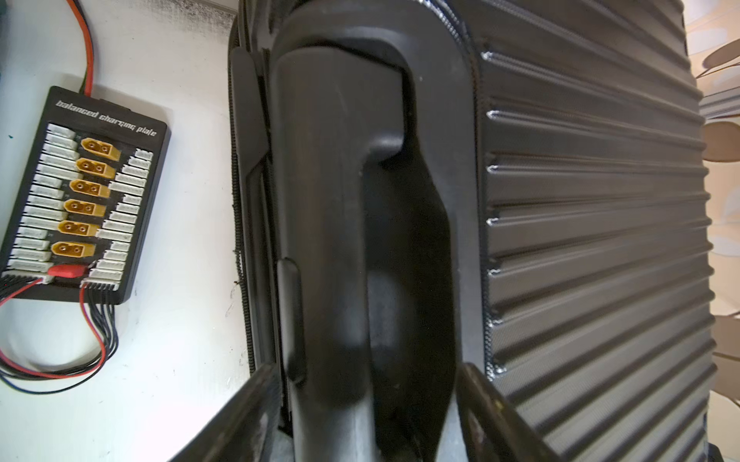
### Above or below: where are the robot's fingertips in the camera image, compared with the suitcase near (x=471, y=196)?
The robot's fingertips appear below the suitcase near (x=471, y=196) in the camera image.

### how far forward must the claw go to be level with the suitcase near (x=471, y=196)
Looks like 3.2 centimeters.

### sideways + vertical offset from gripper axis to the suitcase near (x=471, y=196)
It's 4.0 centimeters to the right and 5.4 centimeters up in the gripper's frame.

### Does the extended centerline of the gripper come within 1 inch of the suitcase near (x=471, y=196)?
no

